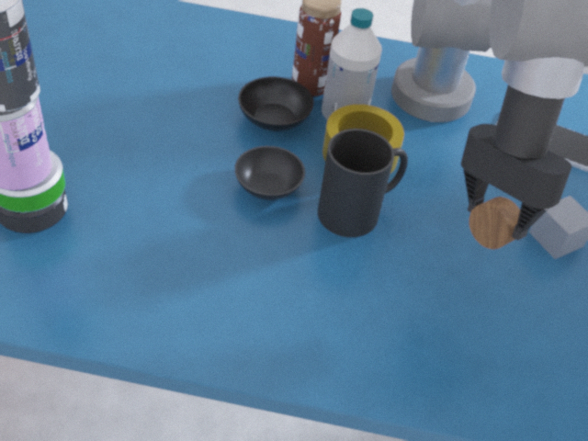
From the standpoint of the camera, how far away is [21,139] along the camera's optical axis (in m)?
0.794

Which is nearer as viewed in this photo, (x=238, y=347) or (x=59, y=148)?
(x=238, y=347)

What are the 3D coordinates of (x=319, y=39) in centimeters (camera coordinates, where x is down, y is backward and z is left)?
(-25.4, -103.9, -3.5)

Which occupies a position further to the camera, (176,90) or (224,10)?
(224,10)

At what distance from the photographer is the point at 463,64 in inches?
42.24

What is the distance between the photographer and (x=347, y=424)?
787mm

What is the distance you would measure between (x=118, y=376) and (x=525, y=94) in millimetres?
510

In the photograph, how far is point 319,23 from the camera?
3.348 ft

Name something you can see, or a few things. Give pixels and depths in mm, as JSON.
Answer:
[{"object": "bowl", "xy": [269, 172], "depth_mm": 999}, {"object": "mug", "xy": [356, 191], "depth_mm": 877}]

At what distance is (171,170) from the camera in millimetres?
990

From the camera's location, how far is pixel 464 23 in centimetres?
99.9

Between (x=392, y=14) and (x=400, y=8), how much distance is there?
0.162ft

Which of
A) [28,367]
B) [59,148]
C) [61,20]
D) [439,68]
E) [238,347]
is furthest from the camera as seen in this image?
[28,367]

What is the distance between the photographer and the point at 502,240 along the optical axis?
793mm

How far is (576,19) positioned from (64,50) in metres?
0.787

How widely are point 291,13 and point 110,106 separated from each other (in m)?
1.596

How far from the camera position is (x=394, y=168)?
3.378ft

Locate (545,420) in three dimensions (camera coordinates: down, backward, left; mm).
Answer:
(213, -790, -267)
